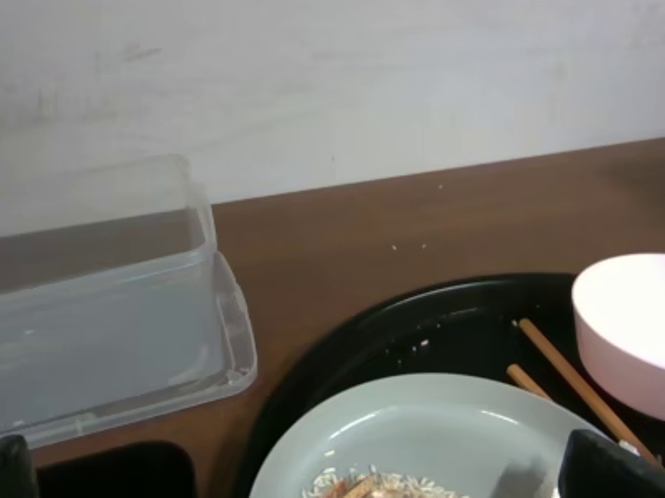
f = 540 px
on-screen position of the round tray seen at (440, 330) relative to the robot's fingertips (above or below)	above
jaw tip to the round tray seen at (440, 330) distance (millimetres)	308
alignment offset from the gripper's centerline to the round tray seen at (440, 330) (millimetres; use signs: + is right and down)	(100, 136)
